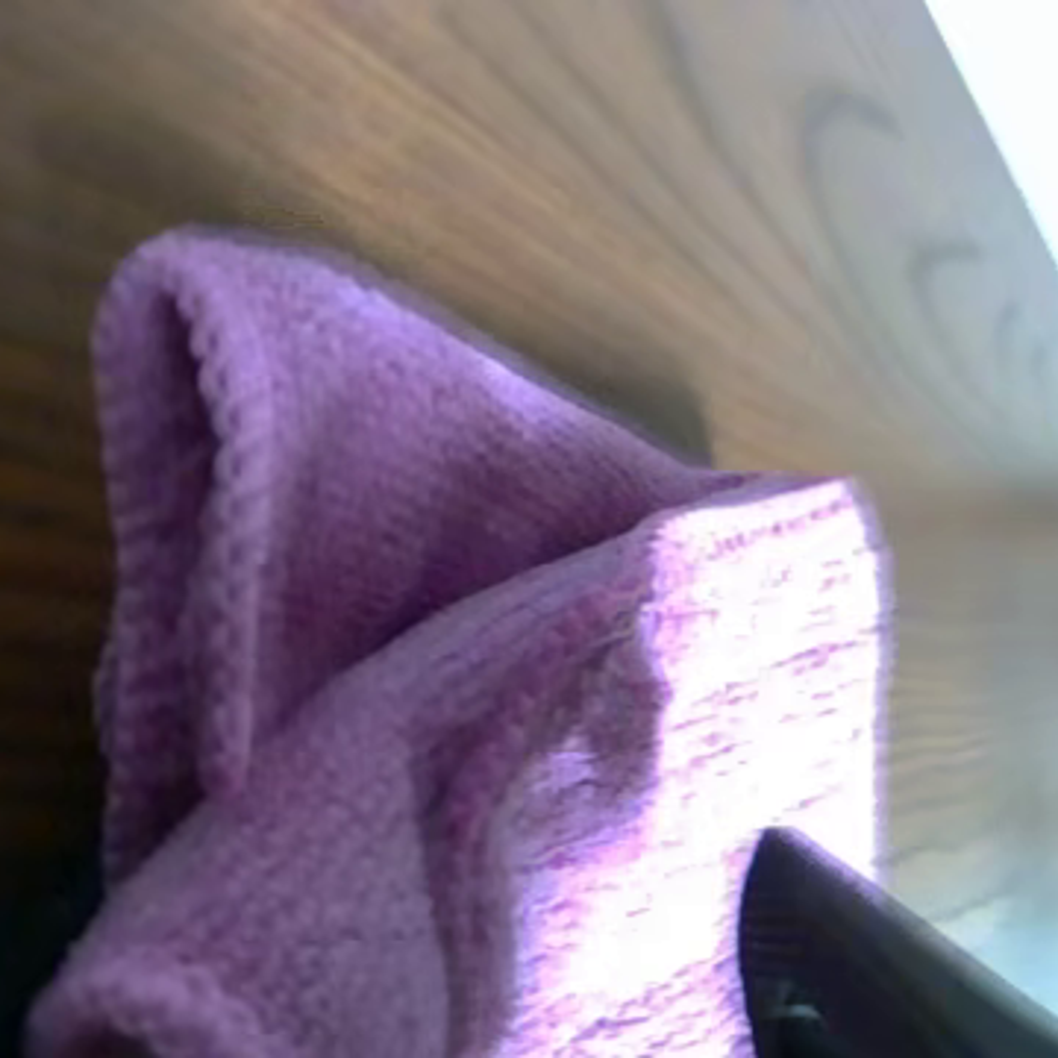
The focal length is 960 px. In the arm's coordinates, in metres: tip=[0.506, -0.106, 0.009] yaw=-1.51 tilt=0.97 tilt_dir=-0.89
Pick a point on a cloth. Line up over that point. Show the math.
Cloth: pixel (492, 671)
Where the gripper would land: (263, 823)
Gap right in the image ≈ 0.002 m
Gap up in the image ≈ 0.020 m
Image right, in the arm's axes = (cos(yaw), sin(yaw)) = (cos(-1.51), sin(-1.51)) = (0.061, -0.998)
Image up, in the arm's axes = (-sin(yaw), cos(yaw)) = (0.998, 0.061)
Move = gap right · image right + gap up · image up = 0.002 · (0.061, -0.998) + 0.020 · (0.998, 0.061) = (0.020, -0.001) m
Goal = tip + move = (0.506, -0.106) + (0.020, -0.001) = (0.526, -0.107) m
Length of the move = √(0.020² + (-0.001)²) = 0.02002 m
Lined up before the move (within 0.02 m)? 0.02002 ≥ 0.02, so no
